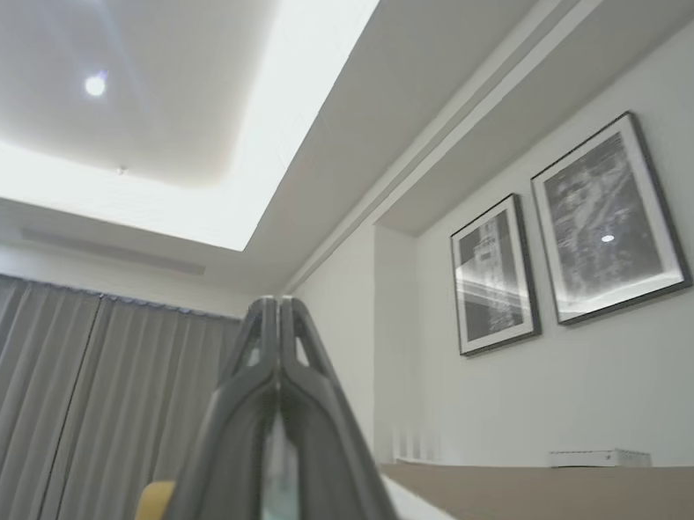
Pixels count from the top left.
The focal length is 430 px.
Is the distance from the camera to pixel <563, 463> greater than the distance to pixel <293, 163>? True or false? false
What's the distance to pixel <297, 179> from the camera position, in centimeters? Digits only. 260
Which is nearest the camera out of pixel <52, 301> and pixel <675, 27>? pixel <675, 27>
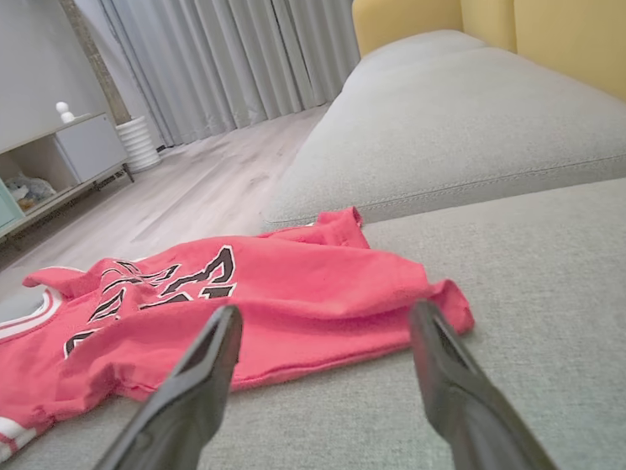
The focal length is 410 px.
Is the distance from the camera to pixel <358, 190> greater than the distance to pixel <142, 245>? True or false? false
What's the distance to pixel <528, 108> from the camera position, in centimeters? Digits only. 61
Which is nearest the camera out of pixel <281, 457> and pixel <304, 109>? pixel <281, 457>
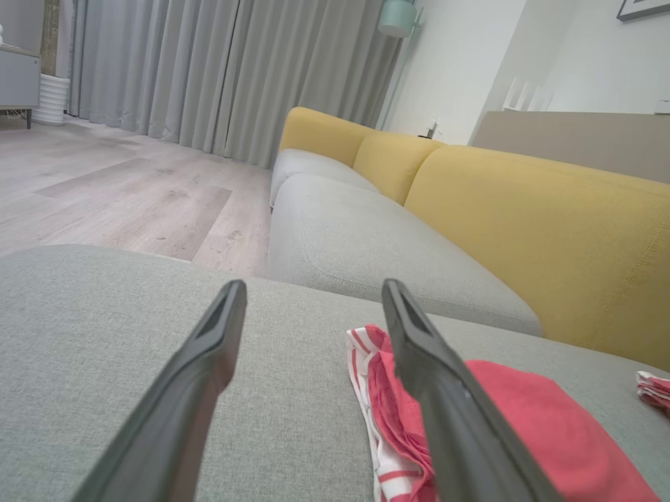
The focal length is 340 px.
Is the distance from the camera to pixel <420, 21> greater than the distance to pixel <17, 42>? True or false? true
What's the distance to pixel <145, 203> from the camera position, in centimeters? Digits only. 159
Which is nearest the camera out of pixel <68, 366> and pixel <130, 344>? pixel <68, 366>
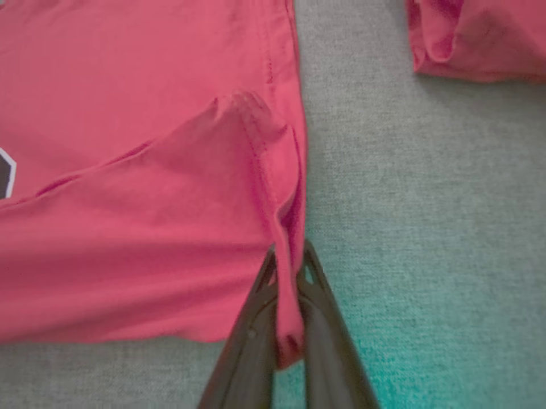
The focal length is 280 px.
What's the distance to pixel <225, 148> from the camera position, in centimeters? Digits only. 11
